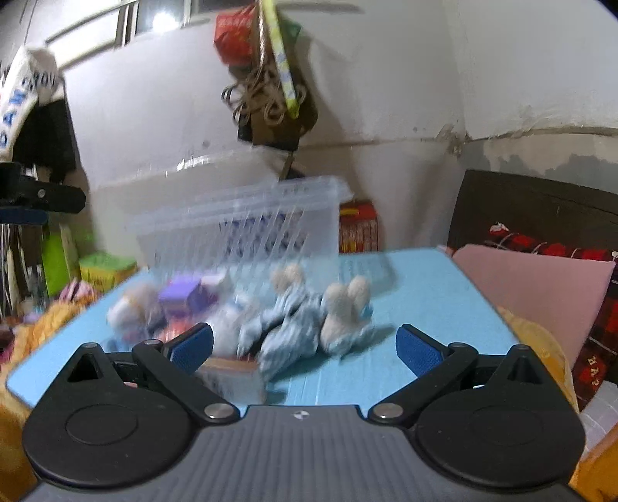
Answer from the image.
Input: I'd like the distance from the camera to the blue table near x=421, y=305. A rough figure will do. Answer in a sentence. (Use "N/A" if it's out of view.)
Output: As far as I can tell, the blue table near x=421, y=305 is 295 mm from the camera.
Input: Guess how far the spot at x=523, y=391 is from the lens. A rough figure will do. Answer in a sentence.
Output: From the viewpoint of this photo, the spot at x=523, y=391 is 52 mm away.
